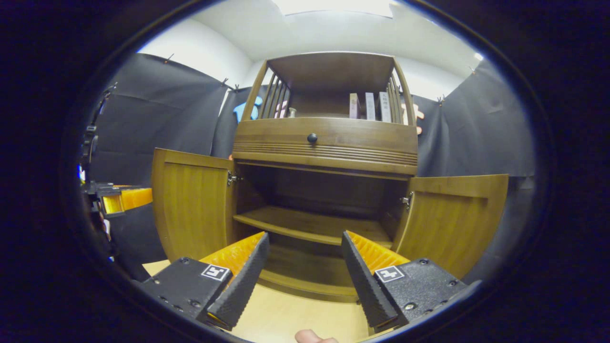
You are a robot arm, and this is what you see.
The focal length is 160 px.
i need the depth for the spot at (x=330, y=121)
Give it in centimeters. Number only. 36.7
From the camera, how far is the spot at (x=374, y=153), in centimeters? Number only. 33.2
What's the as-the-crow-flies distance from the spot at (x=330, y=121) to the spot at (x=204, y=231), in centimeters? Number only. 50.3
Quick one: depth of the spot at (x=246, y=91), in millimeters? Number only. 1003
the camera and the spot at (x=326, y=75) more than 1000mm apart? nope
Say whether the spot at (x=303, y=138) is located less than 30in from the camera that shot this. yep
